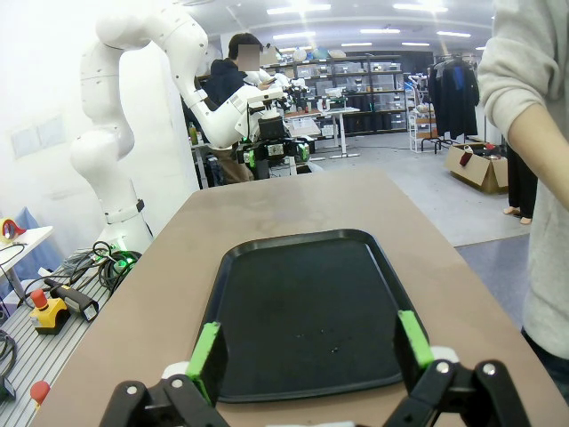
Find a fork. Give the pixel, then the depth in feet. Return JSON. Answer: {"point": null, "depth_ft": null}
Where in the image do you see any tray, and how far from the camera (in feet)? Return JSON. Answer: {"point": [303, 302], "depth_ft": 1.4}
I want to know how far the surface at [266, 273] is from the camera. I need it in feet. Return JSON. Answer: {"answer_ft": 1.7}
